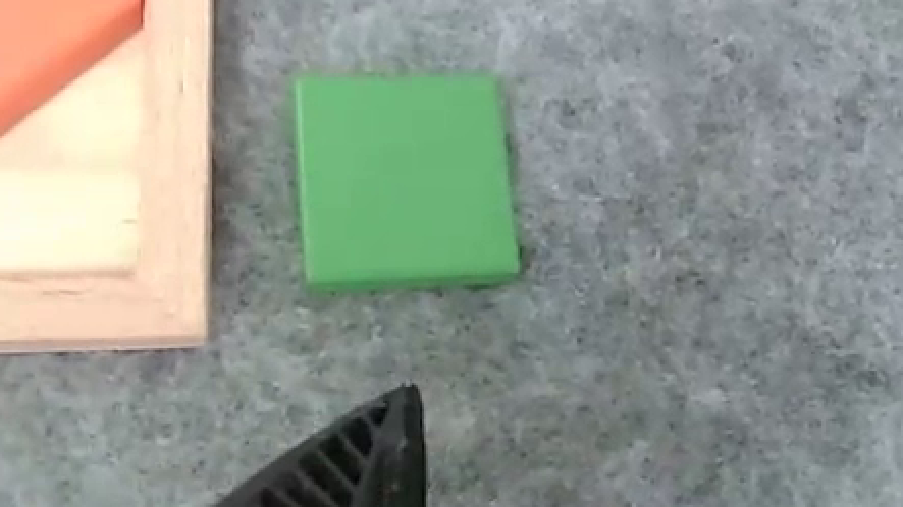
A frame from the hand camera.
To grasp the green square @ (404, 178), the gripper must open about 3.6 cm.
